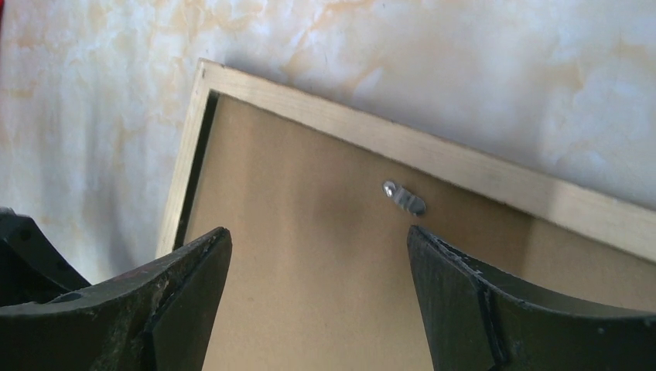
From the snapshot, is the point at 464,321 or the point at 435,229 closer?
the point at 464,321

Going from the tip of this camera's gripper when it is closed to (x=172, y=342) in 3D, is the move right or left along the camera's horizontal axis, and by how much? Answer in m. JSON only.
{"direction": "left", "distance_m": 0.039}

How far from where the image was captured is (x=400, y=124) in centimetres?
15.9

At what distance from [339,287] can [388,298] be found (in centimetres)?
2.8

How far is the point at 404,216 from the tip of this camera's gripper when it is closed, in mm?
43

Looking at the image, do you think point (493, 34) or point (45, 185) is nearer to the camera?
point (493, 34)

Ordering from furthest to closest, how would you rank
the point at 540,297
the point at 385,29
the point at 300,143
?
the point at 300,143 → the point at 385,29 → the point at 540,297

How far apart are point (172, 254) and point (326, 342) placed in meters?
0.115

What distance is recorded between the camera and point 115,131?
0.887 ft

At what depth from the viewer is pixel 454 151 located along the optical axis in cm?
14.8

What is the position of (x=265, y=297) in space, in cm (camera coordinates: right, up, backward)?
(-3.9, -6.8, -20.7)

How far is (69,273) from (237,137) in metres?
0.151

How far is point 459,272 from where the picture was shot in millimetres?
95

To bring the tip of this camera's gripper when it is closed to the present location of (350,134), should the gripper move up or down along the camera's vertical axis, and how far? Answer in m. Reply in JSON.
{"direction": "up", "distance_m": 0.047}

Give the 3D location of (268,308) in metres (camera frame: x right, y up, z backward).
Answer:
(-0.037, -0.074, -0.206)

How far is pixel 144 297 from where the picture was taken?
0.255 ft

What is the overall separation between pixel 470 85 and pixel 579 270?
0.284 ft

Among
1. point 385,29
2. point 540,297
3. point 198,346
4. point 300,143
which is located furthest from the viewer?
point 300,143

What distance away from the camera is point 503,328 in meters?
0.072

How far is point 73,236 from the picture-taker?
1.022 feet

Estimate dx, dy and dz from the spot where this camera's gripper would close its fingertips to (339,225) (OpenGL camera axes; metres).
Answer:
(0.010, 0.000, -0.030)

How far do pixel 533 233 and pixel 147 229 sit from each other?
0.844ft

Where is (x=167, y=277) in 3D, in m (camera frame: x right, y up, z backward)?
(-0.043, -0.024, -0.090)

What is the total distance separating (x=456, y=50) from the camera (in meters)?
0.147

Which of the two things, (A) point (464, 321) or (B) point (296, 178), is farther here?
(B) point (296, 178)

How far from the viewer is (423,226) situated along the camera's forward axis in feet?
0.517

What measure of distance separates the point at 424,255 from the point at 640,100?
9.5 cm
